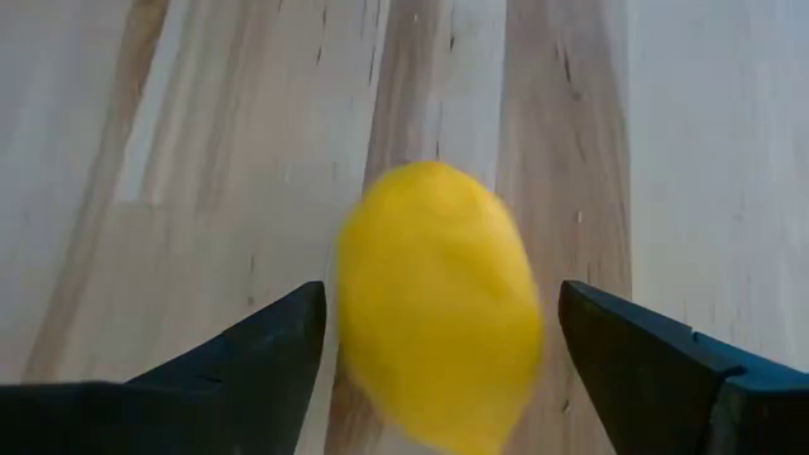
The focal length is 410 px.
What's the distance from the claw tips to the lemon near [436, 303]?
roughly 1.0 cm
